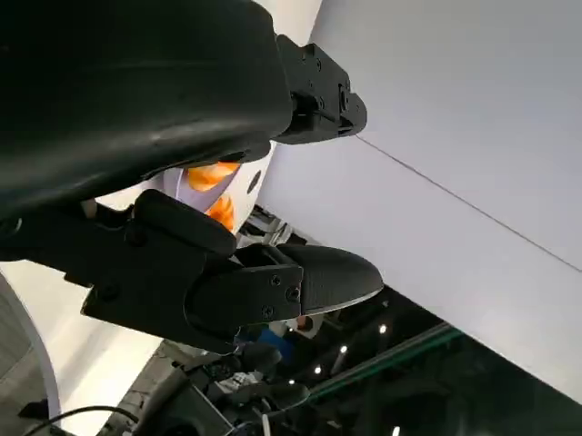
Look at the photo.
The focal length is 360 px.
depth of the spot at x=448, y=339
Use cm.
408.9 cm

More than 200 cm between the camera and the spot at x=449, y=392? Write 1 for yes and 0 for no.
1

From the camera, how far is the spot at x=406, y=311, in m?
4.280 m

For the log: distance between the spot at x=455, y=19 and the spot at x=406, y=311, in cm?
416.2 cm

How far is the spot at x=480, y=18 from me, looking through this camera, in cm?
49.7 cm

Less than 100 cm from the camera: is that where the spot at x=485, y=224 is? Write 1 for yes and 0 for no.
1

